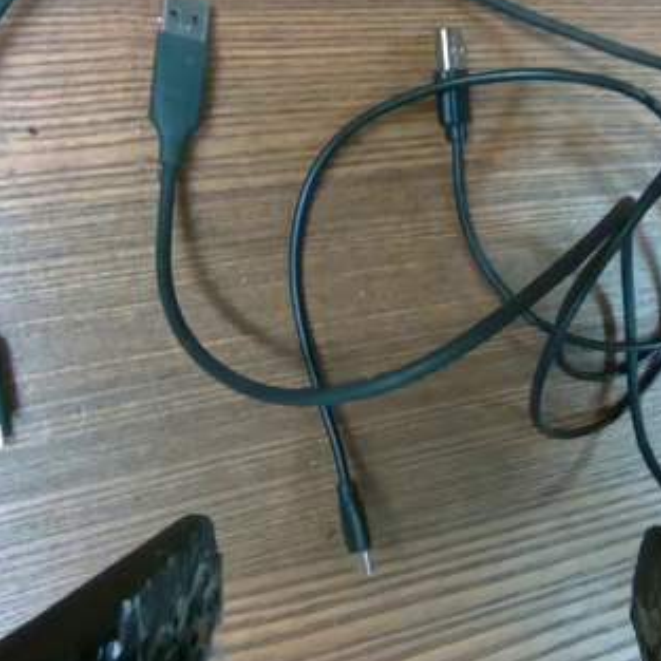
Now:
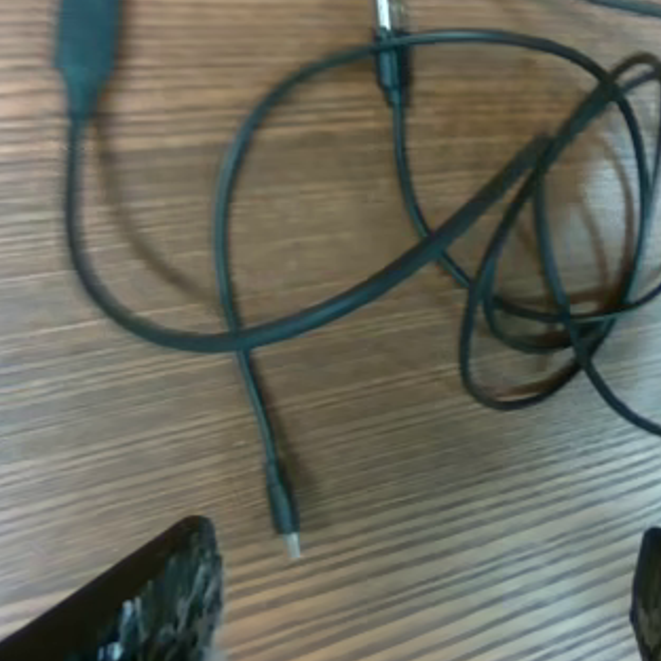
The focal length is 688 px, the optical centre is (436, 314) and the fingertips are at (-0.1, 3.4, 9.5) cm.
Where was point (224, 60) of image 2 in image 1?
[301, 105]
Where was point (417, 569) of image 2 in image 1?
[483, 589]
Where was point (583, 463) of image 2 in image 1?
[645, 488]
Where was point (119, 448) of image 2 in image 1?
[203, 467]
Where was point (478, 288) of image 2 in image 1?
[554, 340]
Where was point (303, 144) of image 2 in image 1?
[372, 181]
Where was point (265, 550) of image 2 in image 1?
[337, 566]
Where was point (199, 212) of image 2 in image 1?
[278, 245]
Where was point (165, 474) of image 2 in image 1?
[245, 491]
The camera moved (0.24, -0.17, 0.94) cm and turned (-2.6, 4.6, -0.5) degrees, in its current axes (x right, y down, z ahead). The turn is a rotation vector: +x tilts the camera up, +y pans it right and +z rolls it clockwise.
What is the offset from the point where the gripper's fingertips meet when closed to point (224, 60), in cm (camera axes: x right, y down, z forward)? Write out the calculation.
Same point in image 1: (301, 105)
Lens distortion: small
Without the rotation = (301, 105) rotated by (2.6, -4.6, 0.5) degrees = (242, 64)
Disparity in x = 242 - 224 = 18 px
Pixels from centre = 242 - 436 = -194 px
Depth = (focal length × move right - pixels from centre × move ahead) / disparity = (688 × 0.24 - (-194) × 0.94) / 18 = (165.12 - (-182.36)) / 18 = 347.48 / 18 = 19.3 cm
Right of the camera = (x - centre x) × depth / focal length = (224 - 436) × 19.3 / 688 = -5.9 cm
Down from the camera = (y - centre y) × depth / focal length = (60 - 314) × 19.3 / 688 = -7.1 cm
Offset = (right, down, depth) - fingertips = (-5.9, -7.1, 19.3) - (-0.1, 3.4, 9.5) = (-5.8, -10.5, 9.8) cm
Is that point where the fingertips would close? no
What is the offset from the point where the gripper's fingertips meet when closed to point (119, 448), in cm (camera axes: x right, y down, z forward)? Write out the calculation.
Same point in image 1: (203, 467)
Lens distortion: small
Without the rotation = (203, 467) rotated by (2.6, -4.6, 0.5) degrees = (141, 436)
Disparity in x = 141 - 119 = 22 px
Pixels from centre = 141 - 436 = -295 px
Depth = (focal length × move right - pixels from centre × move ahead) / disparity = (688 × 0.24 - (-295) × 0.94) / 22 = (165.12 - (-277.3)) / 22 = 442.42 / 22 = 20.1 cm
Right of the camera = (x - centre x) × depth / focal length = (119 - 436) × 20.1 / 688 = -9.3 cm
Down from the camera = (y - centre y) × depth / focal length = (448 - 314) × 20.1 / 688 = 3.9 cm
Offset = (right, down, depth) - fingertips = (-9.3, 3.9, 20.1) - (-0.1, 3.4, 9.5) = (-9.2, 0.5, 10.6) cm
Is that point where the fingertips would close? no
